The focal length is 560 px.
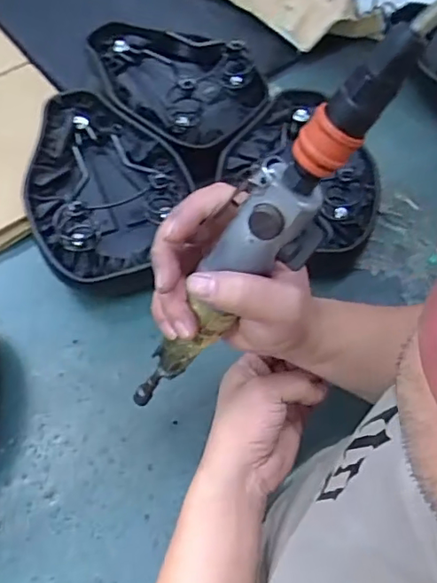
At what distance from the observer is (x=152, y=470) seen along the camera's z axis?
54.7 centimetres

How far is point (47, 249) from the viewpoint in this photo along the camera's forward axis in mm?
610

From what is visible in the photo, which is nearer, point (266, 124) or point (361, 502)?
point (361, 502)

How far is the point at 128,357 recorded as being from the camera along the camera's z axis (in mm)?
618

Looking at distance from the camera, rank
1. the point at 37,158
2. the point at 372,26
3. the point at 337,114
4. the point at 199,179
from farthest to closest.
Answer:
the point at 372,26 → the point at 199,179 → the point at 37,158 → the point at 337,114

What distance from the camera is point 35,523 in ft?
1.704

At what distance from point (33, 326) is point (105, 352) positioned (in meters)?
0.095

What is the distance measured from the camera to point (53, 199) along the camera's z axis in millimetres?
644

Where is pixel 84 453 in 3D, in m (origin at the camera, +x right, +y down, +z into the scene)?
(-0.136, 0.164, 0.559)

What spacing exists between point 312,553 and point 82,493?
299mm

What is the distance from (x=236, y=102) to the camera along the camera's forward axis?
28.60 inches

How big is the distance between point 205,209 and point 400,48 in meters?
0.135

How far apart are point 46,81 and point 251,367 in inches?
24.91

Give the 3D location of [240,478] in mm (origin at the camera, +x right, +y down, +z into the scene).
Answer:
(16, 136, 403)

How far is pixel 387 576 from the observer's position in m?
0.225

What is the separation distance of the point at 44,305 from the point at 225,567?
15.17 inches

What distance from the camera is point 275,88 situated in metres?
0.835

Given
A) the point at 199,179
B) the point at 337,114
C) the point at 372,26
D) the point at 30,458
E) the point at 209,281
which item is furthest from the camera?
the point at 372,26

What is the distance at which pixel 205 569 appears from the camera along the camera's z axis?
383 mm

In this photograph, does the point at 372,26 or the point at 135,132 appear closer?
the point at 135,132

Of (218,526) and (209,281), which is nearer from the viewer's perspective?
(209,281)

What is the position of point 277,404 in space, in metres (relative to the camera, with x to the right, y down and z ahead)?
(0.044, 0.083, 0.407)
